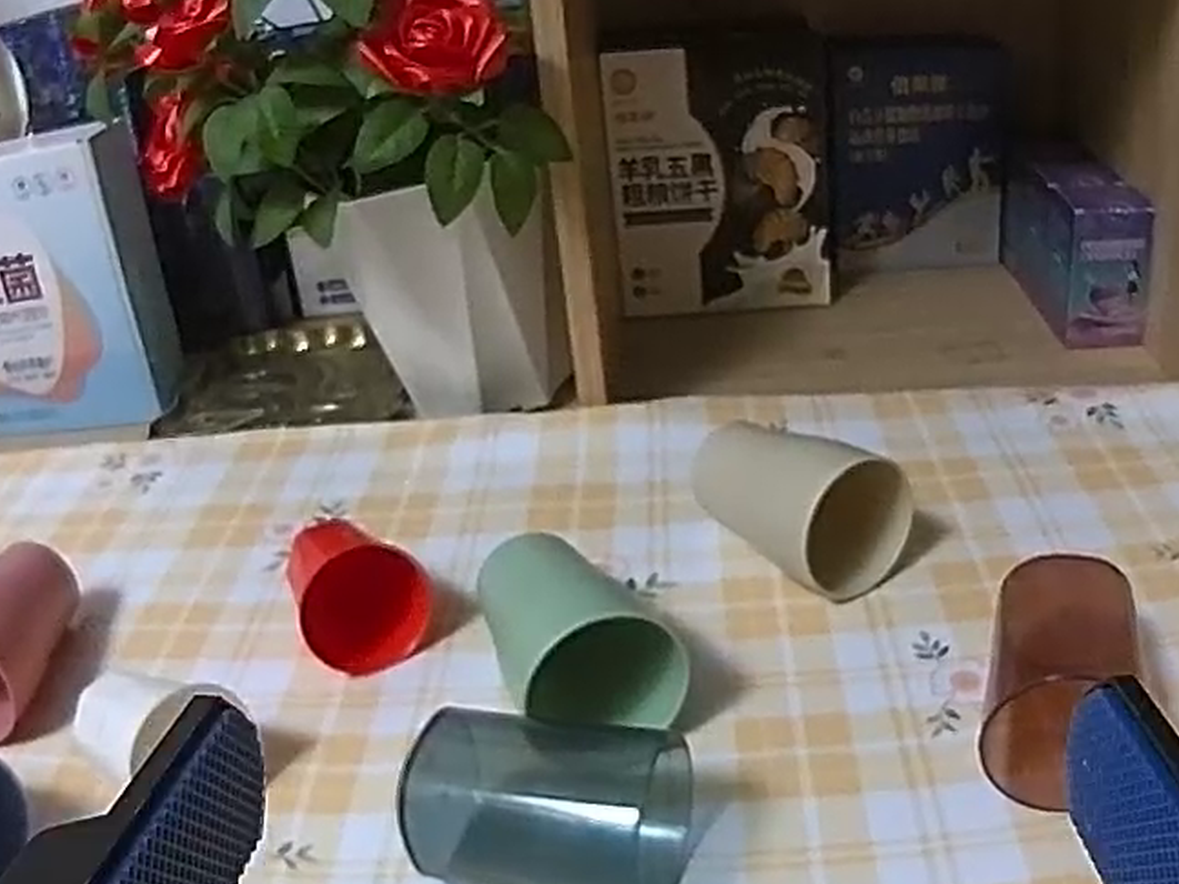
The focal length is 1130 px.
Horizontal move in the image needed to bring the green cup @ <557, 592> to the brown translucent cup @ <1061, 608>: right.
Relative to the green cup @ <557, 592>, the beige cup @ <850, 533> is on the right in the image.
